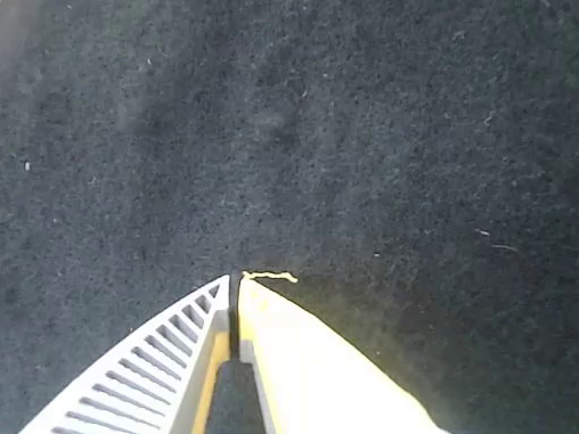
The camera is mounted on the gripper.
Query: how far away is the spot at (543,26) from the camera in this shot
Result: 135 mm.
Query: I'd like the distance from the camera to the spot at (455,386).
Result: 125 mm.
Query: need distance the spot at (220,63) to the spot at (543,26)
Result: 83 mm.
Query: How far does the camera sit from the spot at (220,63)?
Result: 140 mm.
